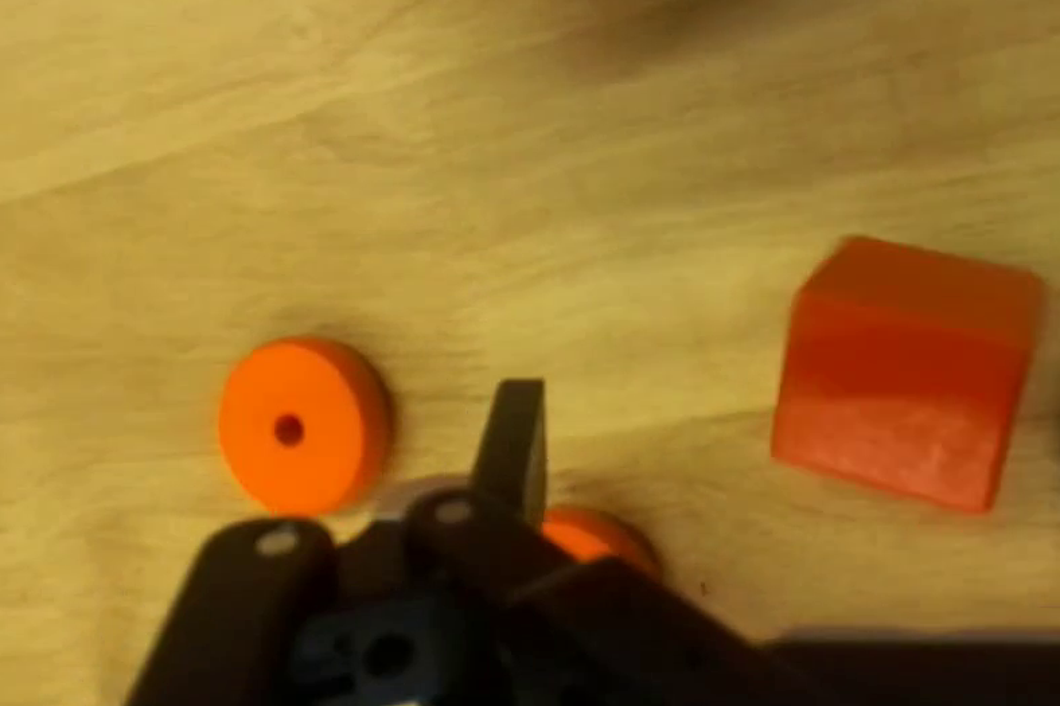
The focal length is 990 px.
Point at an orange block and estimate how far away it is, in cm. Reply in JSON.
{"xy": [915, 318], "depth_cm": 14.0}
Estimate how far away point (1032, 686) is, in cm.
9.0
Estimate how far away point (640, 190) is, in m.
0.185
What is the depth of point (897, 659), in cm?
9.3
